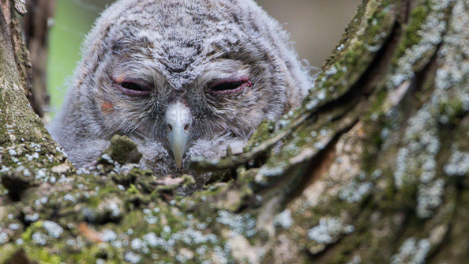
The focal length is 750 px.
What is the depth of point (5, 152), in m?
0.165
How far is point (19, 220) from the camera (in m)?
0.146
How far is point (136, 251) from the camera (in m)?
0.141
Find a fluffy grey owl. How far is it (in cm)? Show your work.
Position in the image: (179, 74)
Endpoints: (58, 113), (286, 40)
Size in pixels = √((286 - 58)² + (113 - 40)²) = 239 px
Physical size ≈ 8.5 cm
Distance = focal length × physical size / size in pixels = 750 × 8.5 / 239 = 26.7 cm
